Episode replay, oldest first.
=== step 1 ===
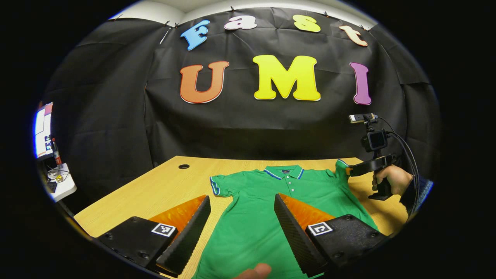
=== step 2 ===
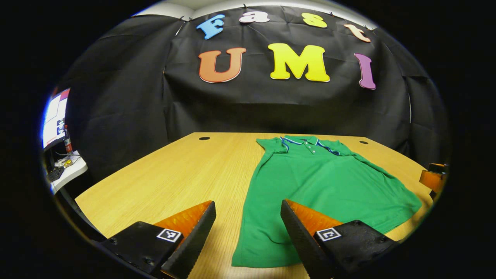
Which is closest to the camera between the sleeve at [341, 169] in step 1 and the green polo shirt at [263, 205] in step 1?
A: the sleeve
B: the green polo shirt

B: the green polo shirt

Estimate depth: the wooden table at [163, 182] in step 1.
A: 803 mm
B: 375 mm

B: 375 mm

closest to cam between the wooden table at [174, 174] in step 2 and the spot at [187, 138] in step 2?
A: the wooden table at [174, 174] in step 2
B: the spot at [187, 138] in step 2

A: the wooden table at [174, 174] in step 2

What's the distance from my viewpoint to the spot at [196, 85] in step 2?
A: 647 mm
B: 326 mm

A: 647 mm

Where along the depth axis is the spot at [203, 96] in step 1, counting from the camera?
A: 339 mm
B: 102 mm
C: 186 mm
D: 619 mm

D: 619 mm

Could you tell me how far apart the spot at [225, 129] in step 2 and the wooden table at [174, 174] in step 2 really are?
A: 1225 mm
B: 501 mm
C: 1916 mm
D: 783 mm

B: 501 mm

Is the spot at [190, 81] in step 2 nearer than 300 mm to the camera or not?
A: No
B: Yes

A: No

